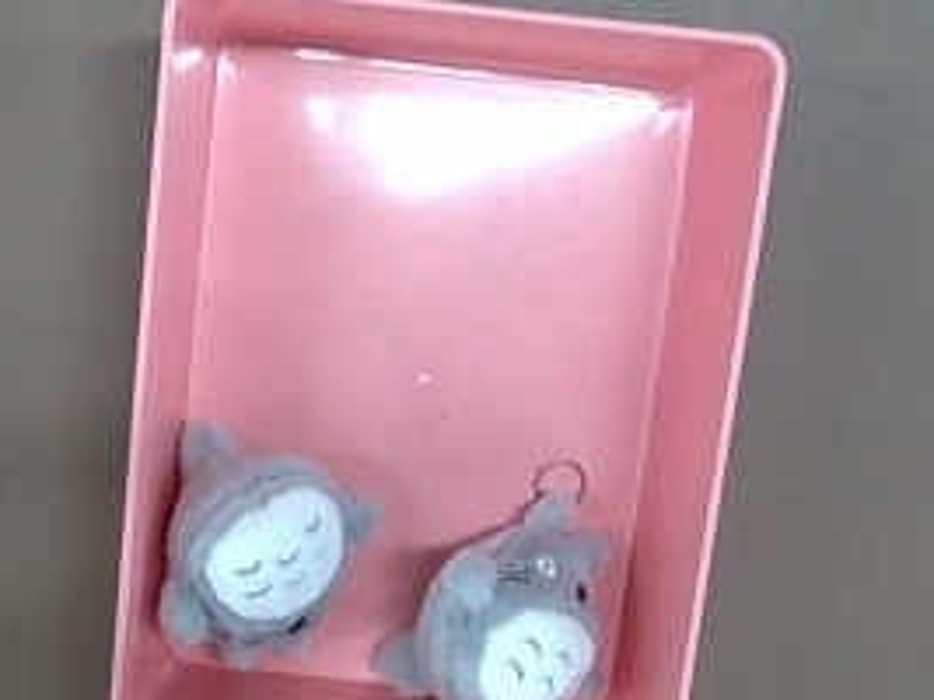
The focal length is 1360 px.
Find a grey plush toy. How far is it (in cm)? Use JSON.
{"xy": [264, 537], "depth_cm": 59.2}
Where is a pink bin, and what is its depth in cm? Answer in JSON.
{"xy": [456, 236], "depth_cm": 62.9}
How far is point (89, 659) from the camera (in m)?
0.68
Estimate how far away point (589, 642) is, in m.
0.61
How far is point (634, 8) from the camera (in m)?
0.61
